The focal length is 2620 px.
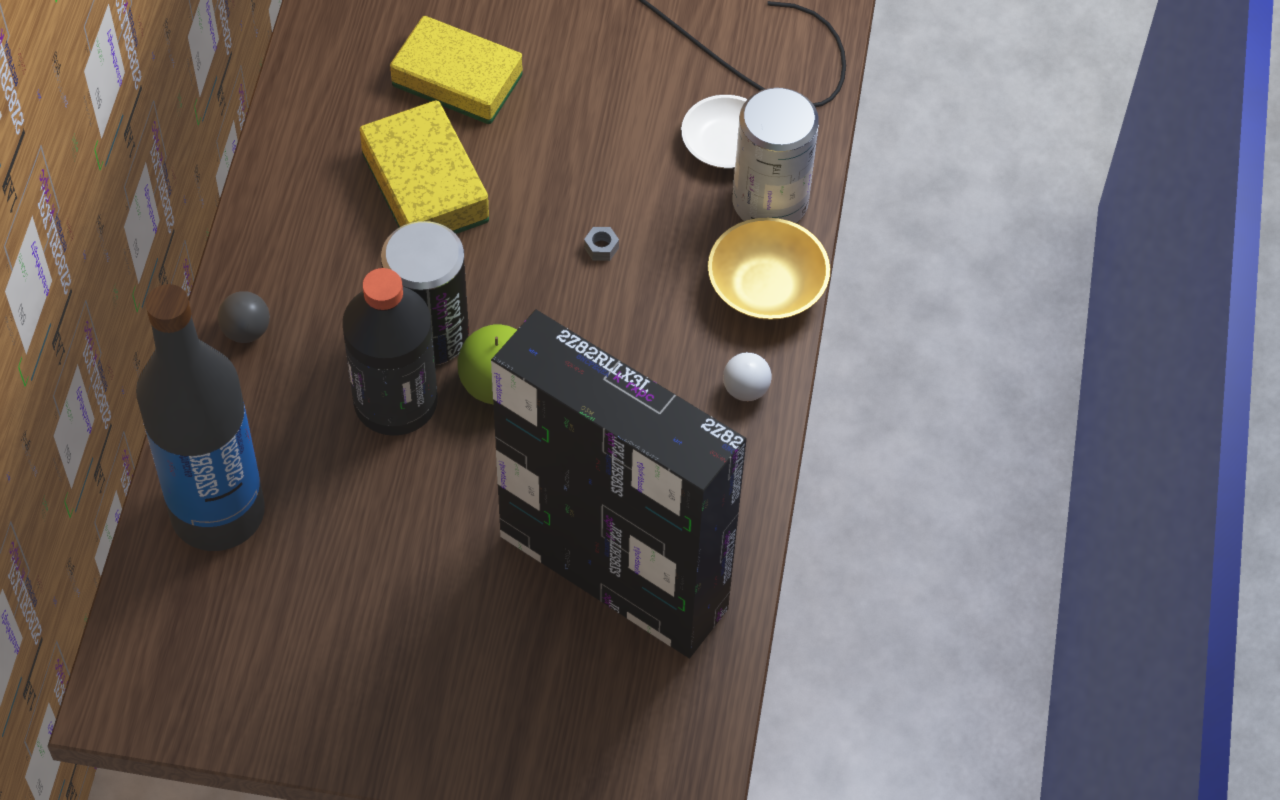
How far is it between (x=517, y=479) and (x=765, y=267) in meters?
0.356

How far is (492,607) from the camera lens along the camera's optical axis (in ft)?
6.763

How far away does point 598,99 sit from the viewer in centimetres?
232.6

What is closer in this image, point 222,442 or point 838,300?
point 222,442

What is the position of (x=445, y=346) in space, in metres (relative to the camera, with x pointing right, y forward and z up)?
(-0.160, 2.154, 0.044)

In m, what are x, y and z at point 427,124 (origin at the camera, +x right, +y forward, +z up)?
(-0.183, 2.260, 0.238)

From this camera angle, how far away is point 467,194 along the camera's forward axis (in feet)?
7.289

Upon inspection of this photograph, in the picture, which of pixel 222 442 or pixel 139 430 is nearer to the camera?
pixel 222 442

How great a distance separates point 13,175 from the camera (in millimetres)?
2268

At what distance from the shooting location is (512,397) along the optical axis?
1.892m

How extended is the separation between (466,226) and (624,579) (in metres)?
0.397

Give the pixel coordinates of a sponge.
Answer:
(424, 169)

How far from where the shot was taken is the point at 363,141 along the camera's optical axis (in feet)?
7.415

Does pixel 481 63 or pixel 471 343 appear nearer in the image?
pixel 471 343

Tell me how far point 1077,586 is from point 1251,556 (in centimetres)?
31.2

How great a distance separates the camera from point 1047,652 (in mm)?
2957

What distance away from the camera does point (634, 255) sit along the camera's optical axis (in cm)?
223.9

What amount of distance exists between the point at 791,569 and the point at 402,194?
94.5 cm
